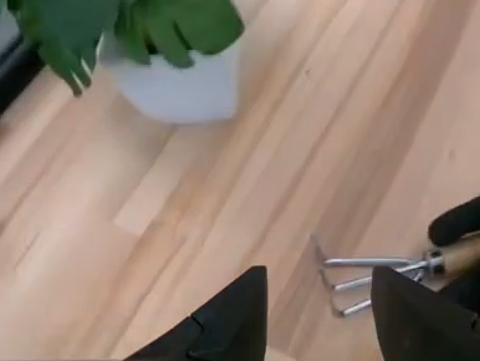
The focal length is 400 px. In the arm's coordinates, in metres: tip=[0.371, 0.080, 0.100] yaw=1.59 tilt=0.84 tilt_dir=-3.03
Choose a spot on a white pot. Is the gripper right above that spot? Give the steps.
White pot: at (180, 96)
Spot straight below the gripper: (329, 352)
Gap right in the image ≈ -0.078 m
Gap up in the image ≈ 0.138 m
Image right, in the arm's axes = (cos(yaw), sin(yaw)) = (cos(1.59), sin(1.59)) = (-0.019, 1.000)
Image up, in the arm's axes = (-sin(yaw), cos(yaw)) = (-1.000, -0.019)
Move = gap right × image right + gap up × image up = -0.078 × (-0.019, 1.000) + 0.138 × (-1.000, -0.019) = (-0.137, -0.081) m
New position = tip + move = (0.371, 0.080) + (-0.137, -0.081) = (0.234, -0.001) m
Length of the move = √((-0.137)² + (-0.081)²) = 0.159 m
Lined up (within 0.02 m)? 0.159 ≥ 0.02, so no
